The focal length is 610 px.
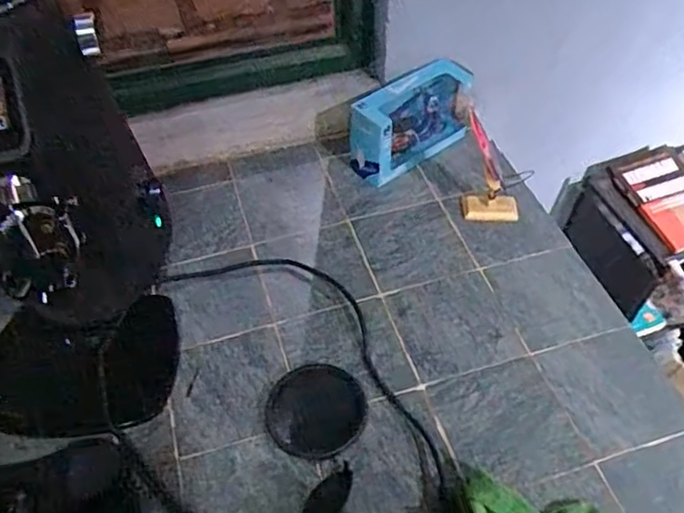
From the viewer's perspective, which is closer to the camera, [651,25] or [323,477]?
[323,477]

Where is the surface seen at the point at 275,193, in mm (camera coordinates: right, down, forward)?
(-110, -104, 1009)

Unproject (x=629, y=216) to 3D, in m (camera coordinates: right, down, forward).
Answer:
(0.632, -0.089, 1.341)

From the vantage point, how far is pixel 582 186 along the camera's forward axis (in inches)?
54.60

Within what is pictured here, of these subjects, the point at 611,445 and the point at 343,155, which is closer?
the point at 611,445

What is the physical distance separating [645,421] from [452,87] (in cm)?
60.6

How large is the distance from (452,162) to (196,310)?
522mm

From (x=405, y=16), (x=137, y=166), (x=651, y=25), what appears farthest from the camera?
(x=651, y=25)

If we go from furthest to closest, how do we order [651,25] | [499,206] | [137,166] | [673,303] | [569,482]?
1. [673,303]
2. [651,25]
3. [499,206]
4. [137,166]
5. [569,482]

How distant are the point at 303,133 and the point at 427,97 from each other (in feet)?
0.718

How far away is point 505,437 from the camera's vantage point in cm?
72.0

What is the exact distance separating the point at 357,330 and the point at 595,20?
0.934 meters

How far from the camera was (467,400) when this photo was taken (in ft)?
2.467

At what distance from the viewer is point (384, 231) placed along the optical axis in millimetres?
946

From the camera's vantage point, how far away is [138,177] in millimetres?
830

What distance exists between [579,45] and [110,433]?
1.216 meters

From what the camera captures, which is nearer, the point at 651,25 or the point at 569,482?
the point at 569,482

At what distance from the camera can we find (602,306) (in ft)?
2.808

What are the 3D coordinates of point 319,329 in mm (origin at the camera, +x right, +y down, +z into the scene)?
(-30, 98, 821)

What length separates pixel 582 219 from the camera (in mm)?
1420

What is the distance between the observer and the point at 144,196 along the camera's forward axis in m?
0.841

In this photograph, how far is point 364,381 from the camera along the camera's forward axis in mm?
769

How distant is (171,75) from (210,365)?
0.555 metres
